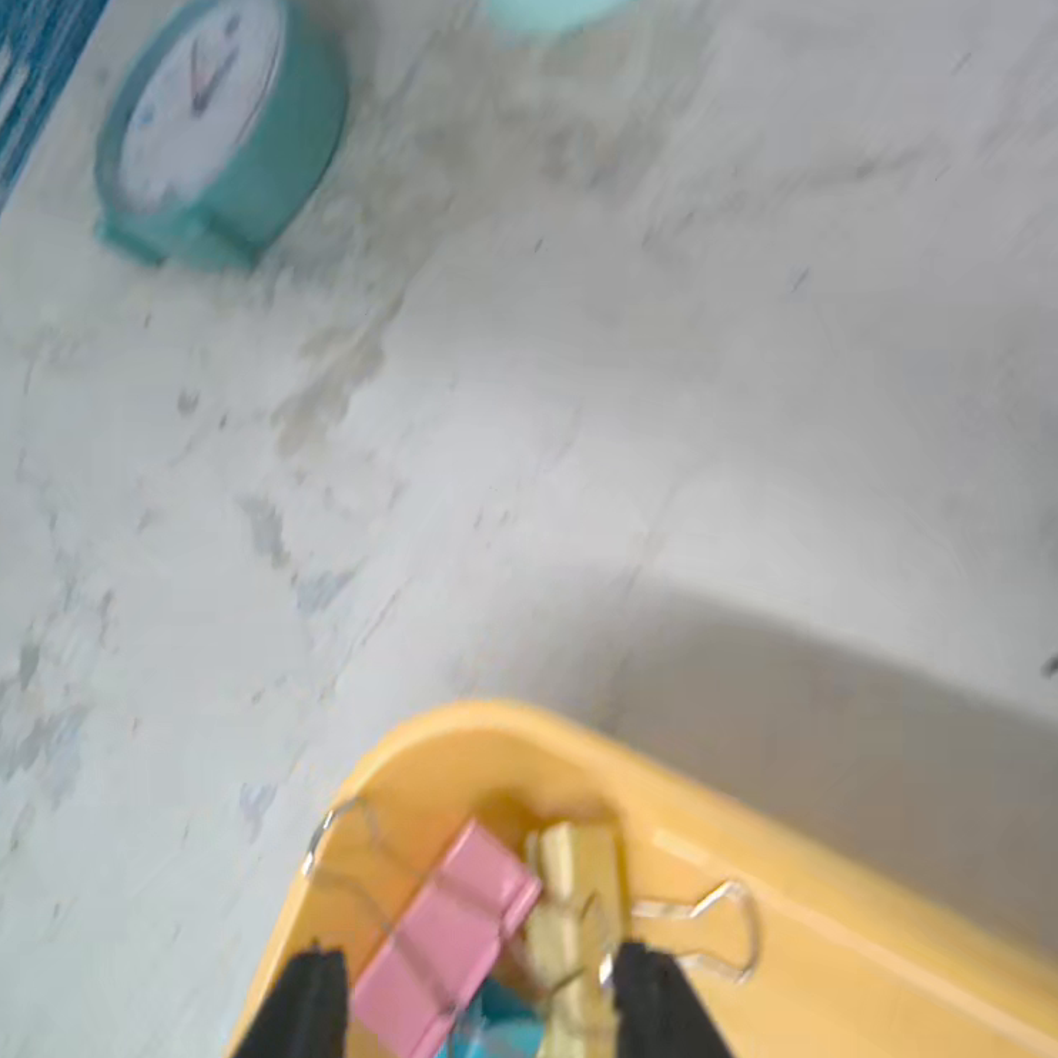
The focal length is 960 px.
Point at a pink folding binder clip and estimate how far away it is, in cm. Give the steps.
Location: (478, 893)
Edge pixels: (401, 915), (488, 974)
Size in the image = √((488 − 401)² + (974 − 915)²) = 105 px
Real size ≈ 2.6 cm
Distance from the camera = focal length × real size / size in the image = 960 × 2.6 / 105 = 23.8 cm
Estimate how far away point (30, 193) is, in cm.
56.9
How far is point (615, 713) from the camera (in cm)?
27.3
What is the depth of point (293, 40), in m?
0.409
